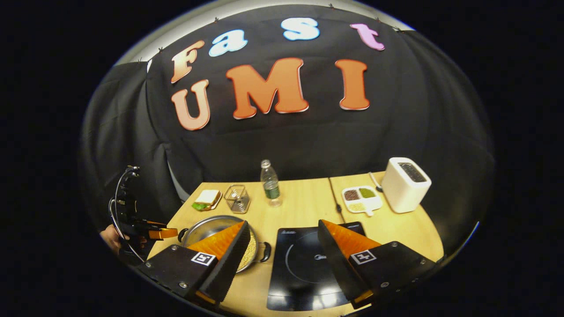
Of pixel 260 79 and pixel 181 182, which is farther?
pixel 181 182

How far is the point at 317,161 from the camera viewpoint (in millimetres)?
691

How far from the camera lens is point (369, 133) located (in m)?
0.584

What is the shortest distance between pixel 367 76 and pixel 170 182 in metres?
1.460

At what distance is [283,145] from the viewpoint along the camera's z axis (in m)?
0.665

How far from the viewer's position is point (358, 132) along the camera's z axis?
1.940ft

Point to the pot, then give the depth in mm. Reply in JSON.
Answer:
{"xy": [211, 226], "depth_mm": 382}

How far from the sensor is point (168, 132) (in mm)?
666

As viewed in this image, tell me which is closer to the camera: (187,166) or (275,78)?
(275,78)

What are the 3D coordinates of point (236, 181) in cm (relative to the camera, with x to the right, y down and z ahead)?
(-27.6, 12.9, 80.0)

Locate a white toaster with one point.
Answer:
(405, 184)

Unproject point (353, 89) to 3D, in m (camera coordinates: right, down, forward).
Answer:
(0.322, -0.375, 0.491)

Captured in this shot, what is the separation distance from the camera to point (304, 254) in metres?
0.286

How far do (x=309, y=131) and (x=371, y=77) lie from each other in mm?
456

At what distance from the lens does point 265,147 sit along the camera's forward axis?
2.226ft

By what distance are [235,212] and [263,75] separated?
659 millimetres

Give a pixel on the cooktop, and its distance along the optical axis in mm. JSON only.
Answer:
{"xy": [304, 264], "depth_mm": 253}

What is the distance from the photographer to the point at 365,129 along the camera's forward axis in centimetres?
57.8

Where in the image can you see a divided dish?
[362, 198]

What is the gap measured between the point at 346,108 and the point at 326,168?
1.185ft

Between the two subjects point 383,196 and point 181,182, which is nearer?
point 383,196
